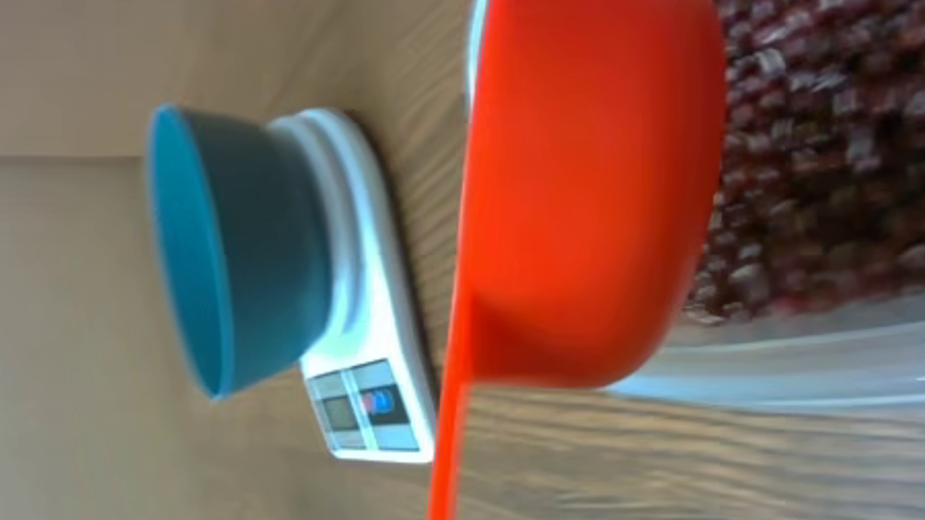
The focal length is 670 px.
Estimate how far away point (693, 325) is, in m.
0.169
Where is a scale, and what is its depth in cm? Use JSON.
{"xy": [362, 364], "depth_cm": 39.8}
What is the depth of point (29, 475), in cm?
100.8
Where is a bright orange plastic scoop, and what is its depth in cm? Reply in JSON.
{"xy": [601, 95], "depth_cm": 8.8}
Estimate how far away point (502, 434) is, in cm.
32.6
